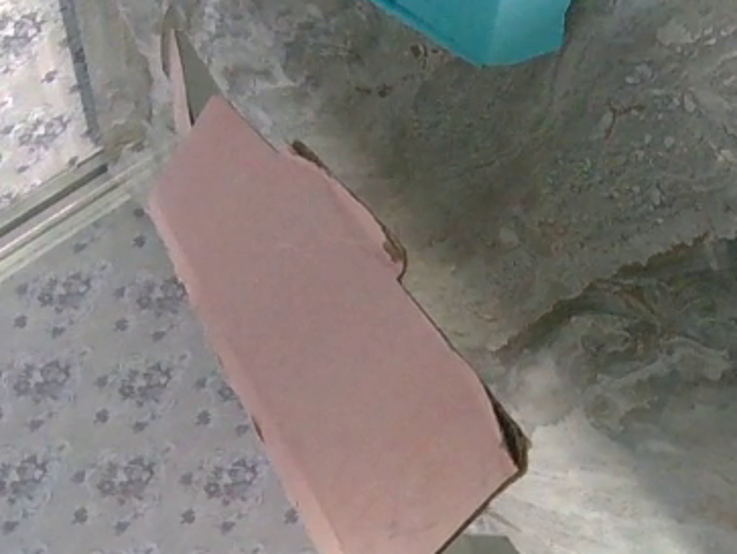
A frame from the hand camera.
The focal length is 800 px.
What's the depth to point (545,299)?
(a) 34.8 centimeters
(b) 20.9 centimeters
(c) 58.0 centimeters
(a)
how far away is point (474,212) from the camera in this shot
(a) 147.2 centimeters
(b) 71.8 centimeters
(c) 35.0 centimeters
(c)
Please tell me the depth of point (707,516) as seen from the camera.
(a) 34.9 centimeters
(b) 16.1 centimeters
(a)
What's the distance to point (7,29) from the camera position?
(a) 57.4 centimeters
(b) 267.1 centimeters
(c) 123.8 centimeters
(a)
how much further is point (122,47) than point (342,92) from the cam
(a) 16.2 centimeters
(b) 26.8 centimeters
(a)
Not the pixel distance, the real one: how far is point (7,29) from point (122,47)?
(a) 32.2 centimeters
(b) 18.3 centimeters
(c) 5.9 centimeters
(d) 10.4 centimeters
(d)
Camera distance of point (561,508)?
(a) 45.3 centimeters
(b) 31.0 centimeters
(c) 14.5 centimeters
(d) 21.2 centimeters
(a)
